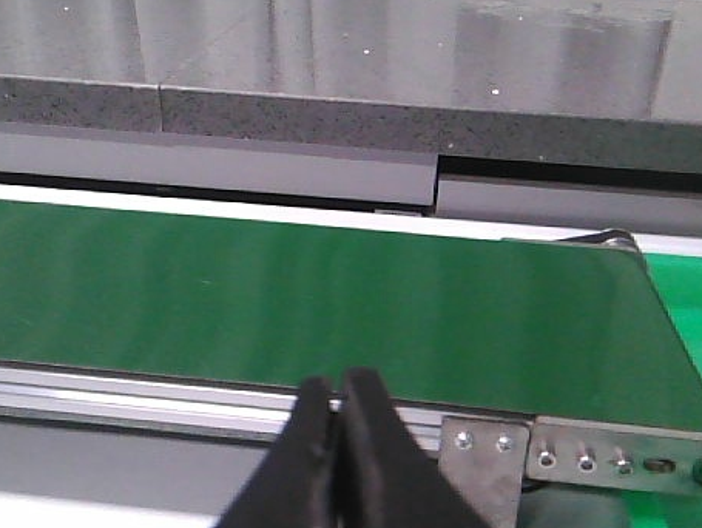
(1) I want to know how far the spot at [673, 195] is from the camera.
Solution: 0.60 meters.
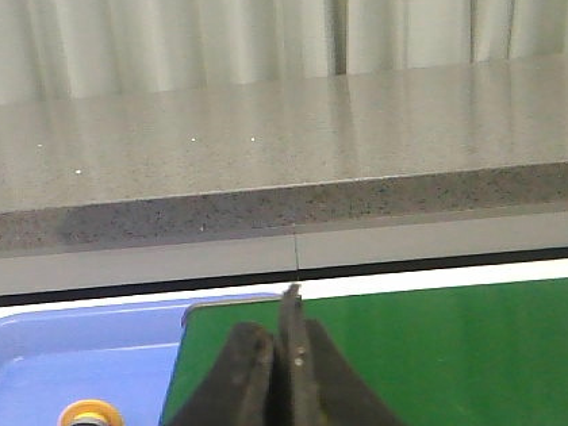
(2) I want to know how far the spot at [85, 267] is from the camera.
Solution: 0.62 meters.
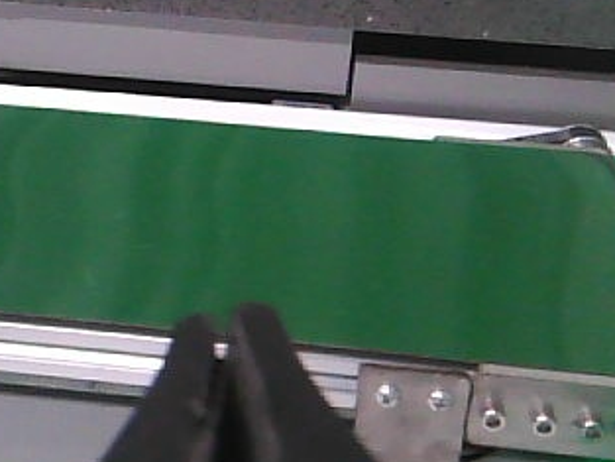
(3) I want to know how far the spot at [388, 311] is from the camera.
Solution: 0.33 meters.
